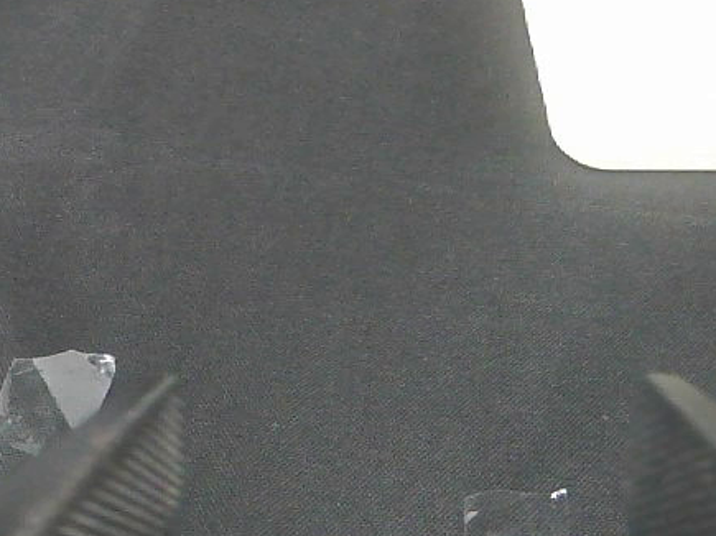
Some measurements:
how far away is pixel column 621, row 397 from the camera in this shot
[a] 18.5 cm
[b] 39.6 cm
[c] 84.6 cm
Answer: b
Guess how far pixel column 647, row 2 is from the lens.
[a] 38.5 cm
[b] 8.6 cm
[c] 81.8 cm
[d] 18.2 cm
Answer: a
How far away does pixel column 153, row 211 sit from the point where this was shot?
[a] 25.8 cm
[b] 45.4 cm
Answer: b
